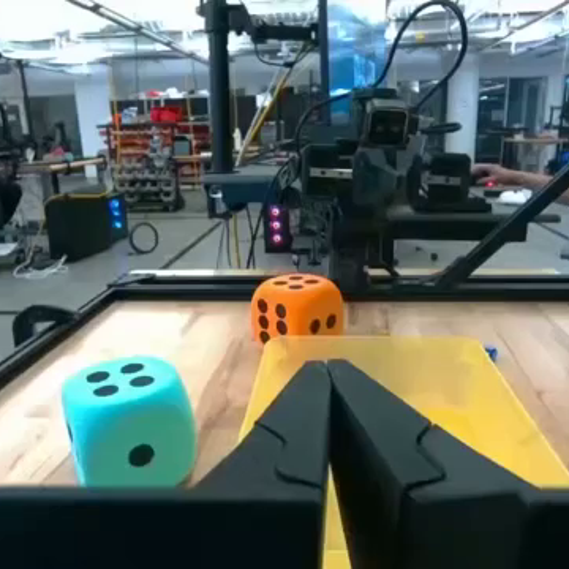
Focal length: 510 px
1. From this camera angle, which side of the orange die at (296, 301) should you avoid searching to find the teal die at (130, 424): left or right?
right
2. In a camera coordinate system whose z axis points into the scene, would the orange die at (296, 301) sit at a lower z than the teal die at (130, 424)?
no
3. If a sensor reports each object's distance from the lens in meters, which reading would be higher, the teal die at (130, 424) or the orange die at (296, 301)?
the orange die
4. Dragging a cursor across the photo from the left edge to the right edge, which would it pass first, the orange die at (296, 301) or the teal die at (130, 424)?
the teal die
